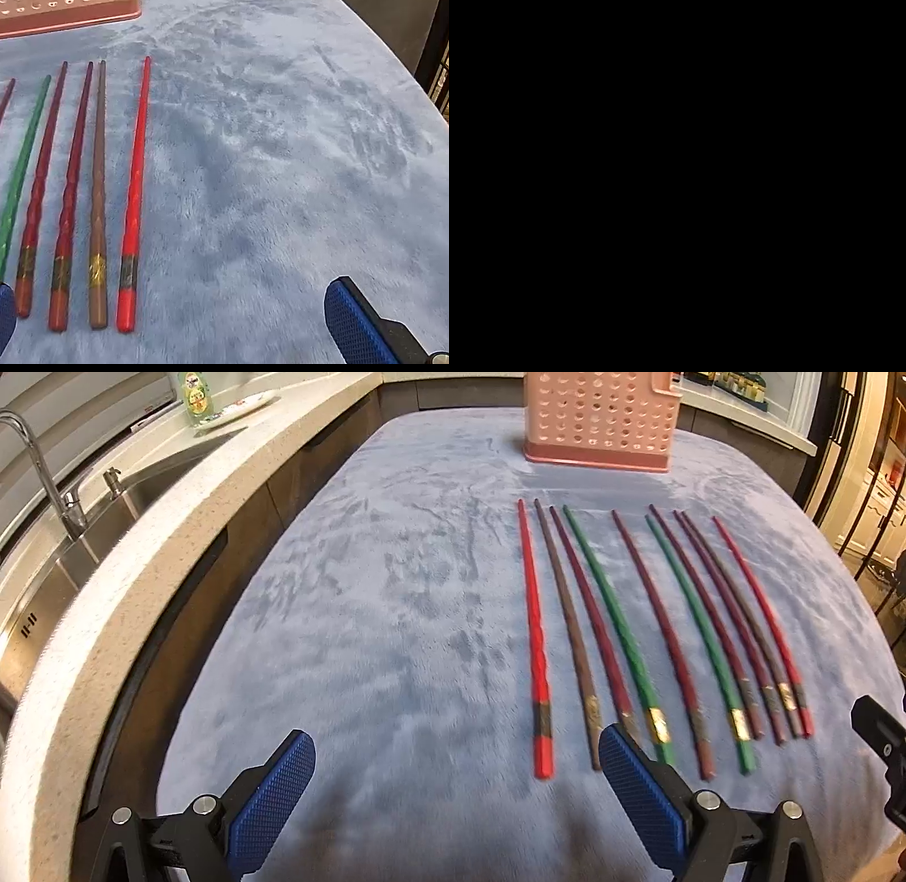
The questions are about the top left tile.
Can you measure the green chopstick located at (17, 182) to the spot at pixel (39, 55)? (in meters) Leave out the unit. 0.179
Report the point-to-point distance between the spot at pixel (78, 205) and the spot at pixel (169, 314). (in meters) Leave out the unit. 0.088
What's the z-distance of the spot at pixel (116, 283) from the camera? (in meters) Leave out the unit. 0.183
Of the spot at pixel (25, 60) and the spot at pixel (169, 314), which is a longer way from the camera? spot at pixel (25, 60)
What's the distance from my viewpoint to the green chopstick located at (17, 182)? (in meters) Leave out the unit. 0.217
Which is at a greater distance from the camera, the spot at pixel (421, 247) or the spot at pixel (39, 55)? spot at pixel (39, 55)
